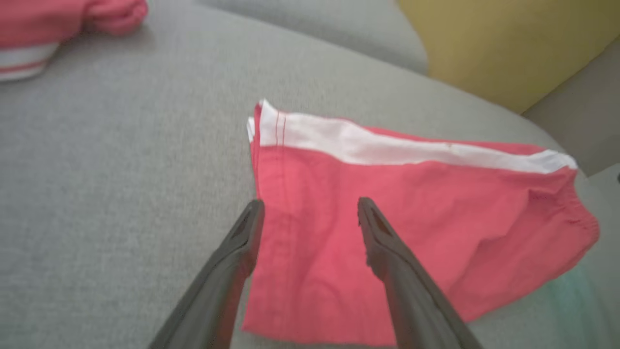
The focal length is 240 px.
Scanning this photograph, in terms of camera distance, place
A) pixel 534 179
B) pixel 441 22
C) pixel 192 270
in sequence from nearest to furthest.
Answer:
pixel 192 270, pixel 534 179, pixel 441 22

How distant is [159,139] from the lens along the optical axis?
0.159 m

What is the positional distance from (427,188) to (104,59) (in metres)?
0.280

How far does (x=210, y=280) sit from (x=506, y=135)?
1.552ft

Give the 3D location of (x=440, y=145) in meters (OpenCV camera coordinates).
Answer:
(0.119, -0.036, 0.215)

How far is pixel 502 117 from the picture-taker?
428 mm

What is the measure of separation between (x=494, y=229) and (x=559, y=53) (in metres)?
0.629

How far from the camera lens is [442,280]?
0.500 ft

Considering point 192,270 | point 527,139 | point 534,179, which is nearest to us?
point 192,270

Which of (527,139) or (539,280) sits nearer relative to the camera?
(539,280)

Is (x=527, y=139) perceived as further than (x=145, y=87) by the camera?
Yes

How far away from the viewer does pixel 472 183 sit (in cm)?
20.9

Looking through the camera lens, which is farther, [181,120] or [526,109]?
[526,109]

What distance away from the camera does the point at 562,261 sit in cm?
19.0

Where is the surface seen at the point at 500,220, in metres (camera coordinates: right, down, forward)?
(0.155, 0.029, 0.187)

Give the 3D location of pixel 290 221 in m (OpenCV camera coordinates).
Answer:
(-0.012, 0.024, 0.150)

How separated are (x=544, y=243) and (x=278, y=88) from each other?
27.5cm

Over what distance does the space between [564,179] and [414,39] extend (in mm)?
542

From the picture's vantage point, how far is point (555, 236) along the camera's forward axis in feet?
0.653

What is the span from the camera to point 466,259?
0.161 m

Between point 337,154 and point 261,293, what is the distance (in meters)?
0.117

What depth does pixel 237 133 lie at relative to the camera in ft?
0.599

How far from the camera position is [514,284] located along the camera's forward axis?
17.9 centimetres
